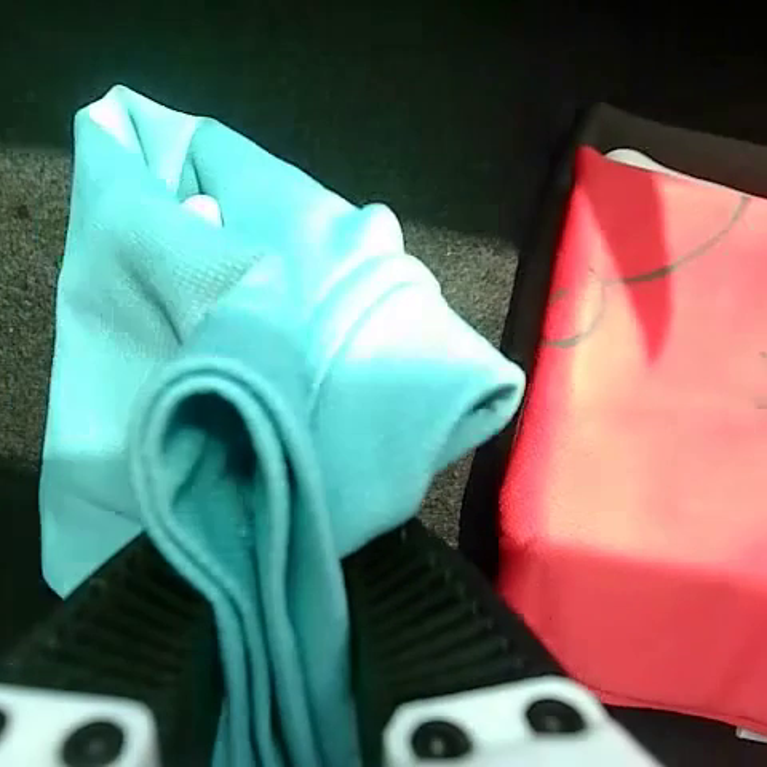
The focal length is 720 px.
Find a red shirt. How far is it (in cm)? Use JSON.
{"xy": [670, 480], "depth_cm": 19.2}
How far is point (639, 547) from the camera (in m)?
0.192
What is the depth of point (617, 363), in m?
0.193
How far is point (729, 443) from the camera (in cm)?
19.2
